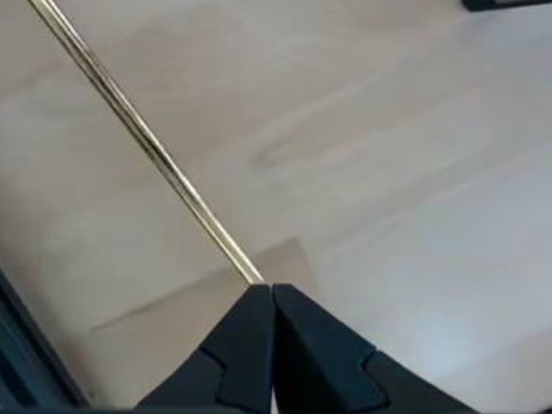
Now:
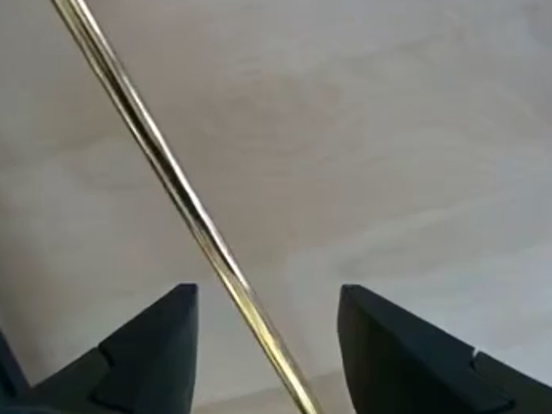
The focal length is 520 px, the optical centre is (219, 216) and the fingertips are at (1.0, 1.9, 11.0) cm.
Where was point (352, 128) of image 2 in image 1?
[245, 40]
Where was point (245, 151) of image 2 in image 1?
[168, 69]
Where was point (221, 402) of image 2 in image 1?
[182, 289]
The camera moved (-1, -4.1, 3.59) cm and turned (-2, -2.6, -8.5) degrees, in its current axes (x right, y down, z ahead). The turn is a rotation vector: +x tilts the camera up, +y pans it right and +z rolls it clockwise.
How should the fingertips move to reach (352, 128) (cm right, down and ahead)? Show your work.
In image 1: (245, 40)
Lens distortion: small
Corrected for the turn = (245, 40) rotated by (2, 2.6, 8.5) degrees = (297, 26)
Shift in y = 26 - 128 = -102 px
Pixels from centre = 26 - 216 = -190 px
Depth = (focal length * move down - pixels from centre * move ahead) / shift = (520 * (-4.1) - (-190) * 3.59) / (-102) = (-2132 - (-682.1)) / (-102) = -1449.9 / (-102) = 14.2 cm
Right of the camera = (x - centre x) * depth / focal length = (352 - 219) * 14.2 / 520 = 3.6 cm
Down from the camera = (y - centre y) * depth / focal length = (128 - 216) * 14.2 / 520 = -2.4 cm
Offset = (right, down, depth) - fingertips = (3.6, -2.4, 14.2) - (1.0, 1.9, 11.0) = (2.6, -4.3, 3.2) cm
Between the fingers? no
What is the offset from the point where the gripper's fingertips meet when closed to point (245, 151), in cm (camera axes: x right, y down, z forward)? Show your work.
In image 1: (168, 69)
Lens distortion: small
Corrected for the turn = (168, 69) rotated by (2, 2.6, 8.5) degrees = (215, 45)
Shift in y = 45 - 151 = -106 px
Pixels from centre = 45 - 216 = -171 px
Depth = (focal length * move down - pixels from centre * move ahead) / shift = (520 * (-4.1) - (-171) * 3.59) / (-106) = (-2132 - (-613.89)) / (-106) = -1518.11 / (-106) = 14.3 cm
Right of the camera = (x - centre x) * depth / focal length = (245 - 219) * 14.3 / 520 = 0.7 cm
Down from the camera = (y - centre y) * depth / focal length = (151 - 216) * 14.3 / 520 = -1.8 cm
Offset = (right, down, depth) - fingertips = (0.7, -1.8, 14.3) - (1.0, 1.9, 11.0) = (-0.3, -3.7, 3.3) cm
Between the fingers? no
